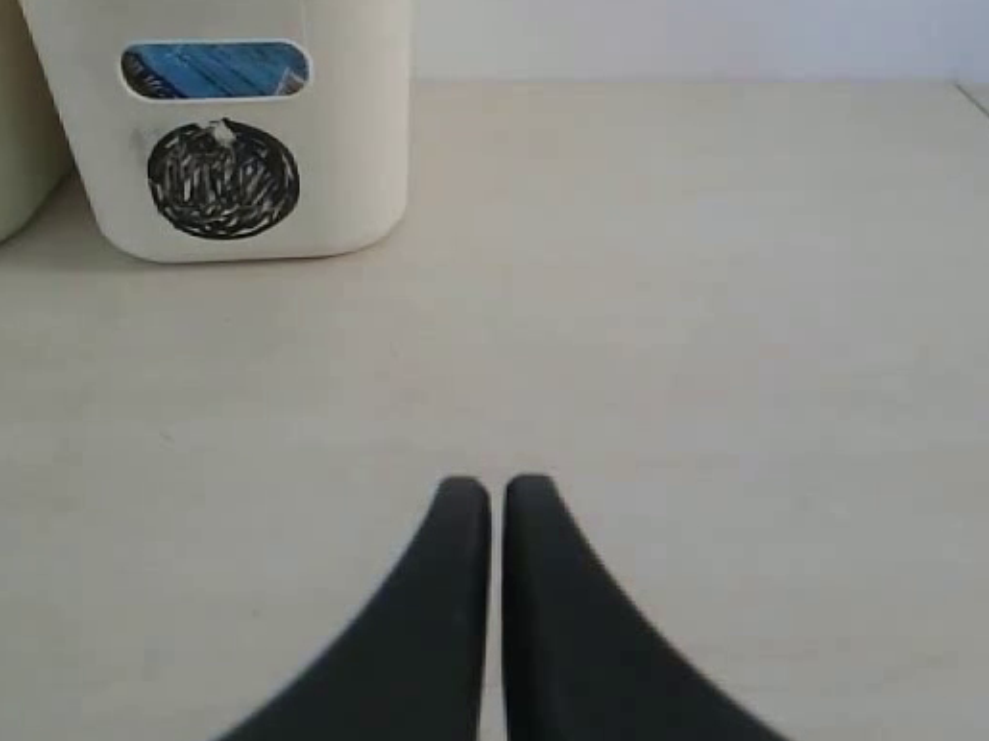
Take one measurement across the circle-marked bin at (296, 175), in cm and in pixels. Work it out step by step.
True size ~ 15.8 cm
Edge pixels: (45, 65), (410, 65)
Size in pixels = 410 - 45 = 365 px
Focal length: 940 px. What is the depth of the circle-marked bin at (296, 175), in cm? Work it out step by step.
Depth = focal length * true size / size in pixels = 940 * 15.8 / 365 = 40.7 cm
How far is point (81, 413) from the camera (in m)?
0.38
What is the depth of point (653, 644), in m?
0.08
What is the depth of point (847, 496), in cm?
35.5
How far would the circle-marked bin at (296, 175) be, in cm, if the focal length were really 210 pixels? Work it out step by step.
Depth = focal length * true size / size in pixels = 210 * 15.8 / 365 = 9.1 cm
